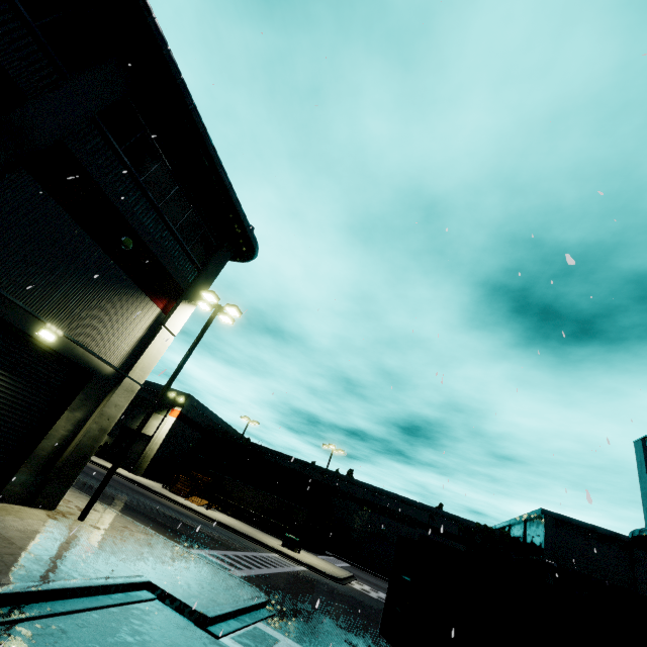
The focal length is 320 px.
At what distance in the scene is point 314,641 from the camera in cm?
1045

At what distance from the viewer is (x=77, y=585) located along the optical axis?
268 inches

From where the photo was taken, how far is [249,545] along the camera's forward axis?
24.4 metres

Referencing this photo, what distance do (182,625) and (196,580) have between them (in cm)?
289

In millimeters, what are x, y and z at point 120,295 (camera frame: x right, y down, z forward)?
(-7759, -1064, 12383)

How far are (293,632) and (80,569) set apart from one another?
6918 millimetres

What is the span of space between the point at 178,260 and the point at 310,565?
2488cm

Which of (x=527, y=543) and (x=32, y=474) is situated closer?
(x=32, y=474)

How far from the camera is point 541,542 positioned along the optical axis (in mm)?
47062

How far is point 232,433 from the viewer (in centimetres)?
5509

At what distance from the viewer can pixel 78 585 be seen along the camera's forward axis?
6.82 meters

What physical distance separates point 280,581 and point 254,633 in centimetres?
905

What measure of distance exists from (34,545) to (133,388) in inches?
243

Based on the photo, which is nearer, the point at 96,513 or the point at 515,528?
the point at 96,513

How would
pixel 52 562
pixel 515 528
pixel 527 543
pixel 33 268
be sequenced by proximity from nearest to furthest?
1. pixel 52 562
2. pixel 33 268
3. pixel 527 543
4. pixel 515 528

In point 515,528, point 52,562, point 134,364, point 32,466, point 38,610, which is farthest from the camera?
point 515,528

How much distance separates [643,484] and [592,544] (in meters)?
34.5

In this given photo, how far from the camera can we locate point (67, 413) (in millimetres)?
11320

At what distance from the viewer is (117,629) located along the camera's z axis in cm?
649

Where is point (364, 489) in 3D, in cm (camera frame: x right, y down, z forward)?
(672, 2729, 5309)

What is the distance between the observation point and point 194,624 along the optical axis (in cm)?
805

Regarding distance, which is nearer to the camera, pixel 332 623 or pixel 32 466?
pixel 32 466

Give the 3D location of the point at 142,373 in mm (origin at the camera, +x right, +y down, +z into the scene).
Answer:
(-7652, 2110, 13641)
